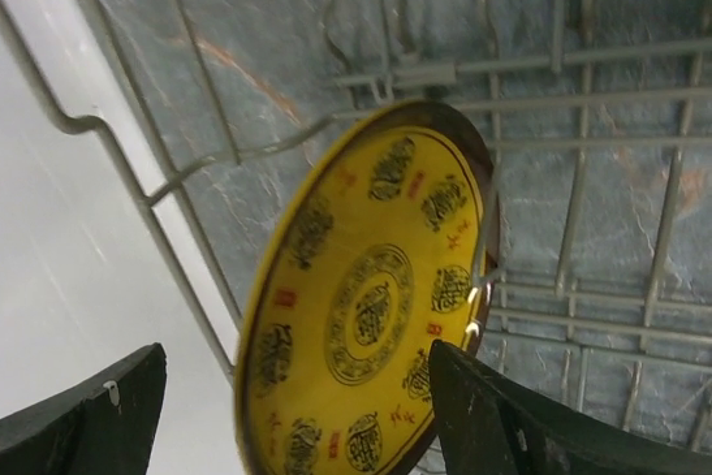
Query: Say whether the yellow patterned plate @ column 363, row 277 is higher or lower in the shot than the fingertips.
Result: higher
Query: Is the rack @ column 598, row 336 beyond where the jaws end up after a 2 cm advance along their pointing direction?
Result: yes
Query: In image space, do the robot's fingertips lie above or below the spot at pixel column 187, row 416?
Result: above
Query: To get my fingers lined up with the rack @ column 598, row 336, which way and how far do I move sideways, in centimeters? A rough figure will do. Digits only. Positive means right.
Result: 14
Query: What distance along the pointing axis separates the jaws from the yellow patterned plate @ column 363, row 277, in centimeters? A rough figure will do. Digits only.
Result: 4
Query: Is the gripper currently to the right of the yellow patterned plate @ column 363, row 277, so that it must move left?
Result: no
